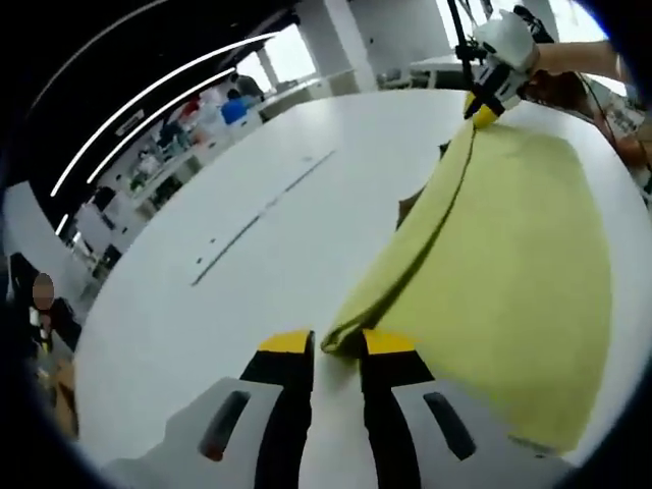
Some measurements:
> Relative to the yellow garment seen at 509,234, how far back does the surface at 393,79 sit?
roughly 219.1 cm
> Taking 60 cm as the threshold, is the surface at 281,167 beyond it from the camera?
no
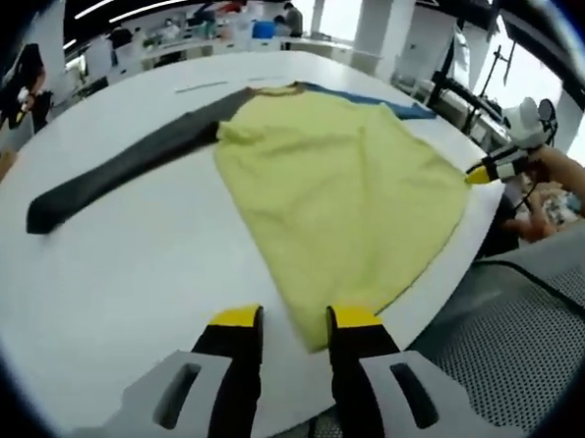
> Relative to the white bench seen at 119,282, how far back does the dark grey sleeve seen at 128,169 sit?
roughly 6.8 cm
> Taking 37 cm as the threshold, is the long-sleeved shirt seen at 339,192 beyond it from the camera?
no
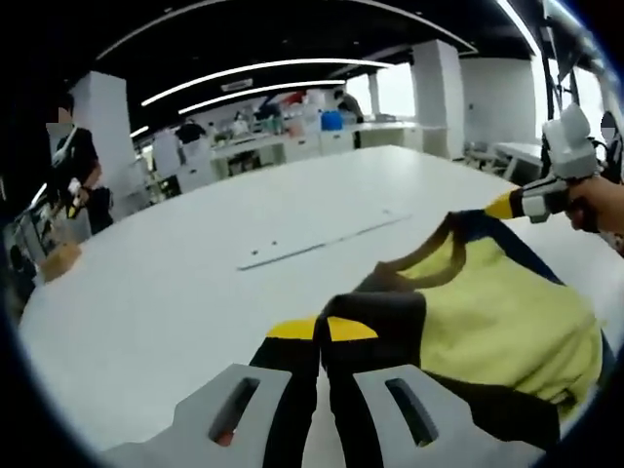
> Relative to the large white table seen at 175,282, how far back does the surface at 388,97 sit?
roughly 419.8 cm
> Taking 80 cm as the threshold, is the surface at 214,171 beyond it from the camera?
yes
